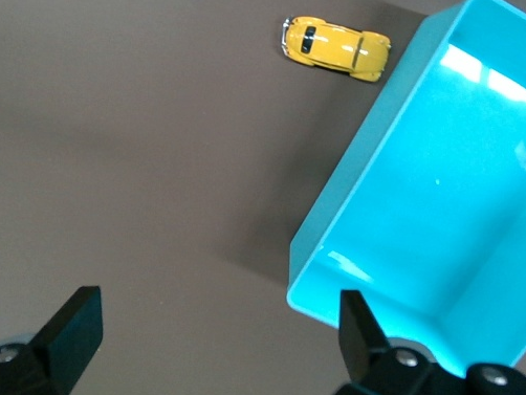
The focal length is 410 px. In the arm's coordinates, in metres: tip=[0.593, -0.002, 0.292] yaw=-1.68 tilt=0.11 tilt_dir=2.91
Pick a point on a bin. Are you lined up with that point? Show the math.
Bin: pixel (500, 243)
Spot straight below the gripper: (241, 145)
Gap right in the picture ≈ 0.303 m
Gap up in the picture ≈ -0.121 m
Picture right, in the arm's axes = (cos(yaw), sin(yaw)) = (cos(-1.68), sin(-1.68)) = (-0.109, -0.994)
Picture up, in the arm's axes = (-sin(yaw), cos(yaw)) = (0.994, -0.109)
Move = gap right × picture right + gap up × picture up = 0.303 × (-0.109, -0.994) + (-0.121) × (0.994, -0.109) = (-0.153, -0.288) m
New position = tip + move = (0.593, -0.002) + (-0.153, -0.288) = (0.440, -0.290) m
Distance to move = √((-0.153)² + (-0.288)²) = 0.326 m
Lined up (within 0.02 m)? 0.326 ≥ 0.02, so no
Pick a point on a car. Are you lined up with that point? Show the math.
Car: pixel (334, 45)
Spot straight below the gripper: (241, 145)
Gap right in the picture ≈ 0.092 m
Gap up in the picture ≈ 0.106 m
Picture right, in the arm's axes = (cos(yaw), sin(yaw)) = (cos(-1.68), sin(-1.68)) = (-0.109, -0.994)
Picture up, in the arm's axes = (-sin(yaw), cos(yaw)) = (0.994, -0.109)
Move = gap right × picture right + gap up × picture up = 0.092 × (-0.109, -0.994) + 0.106 × (0.994, -0.109) = (0.095, -0.103) m
New position = tip + move = (0.593, -0.002) + (0.095, -0.103) = (0.688, -0.105) m
Distance to move = √(0.095² + (-0.103)²) = 0.140 m
Lined up (within 0.02 m)? 0.140 ≥ 0.02, so no
